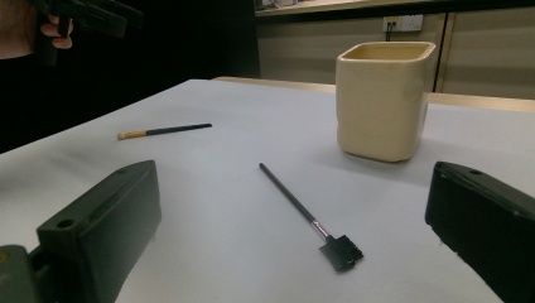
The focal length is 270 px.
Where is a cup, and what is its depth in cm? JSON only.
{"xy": [384, 68], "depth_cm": 24.3}
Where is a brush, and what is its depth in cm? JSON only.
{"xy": [341, 250], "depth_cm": 20.5}
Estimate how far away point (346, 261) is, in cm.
19.5
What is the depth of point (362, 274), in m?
0.190
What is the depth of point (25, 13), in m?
0.331
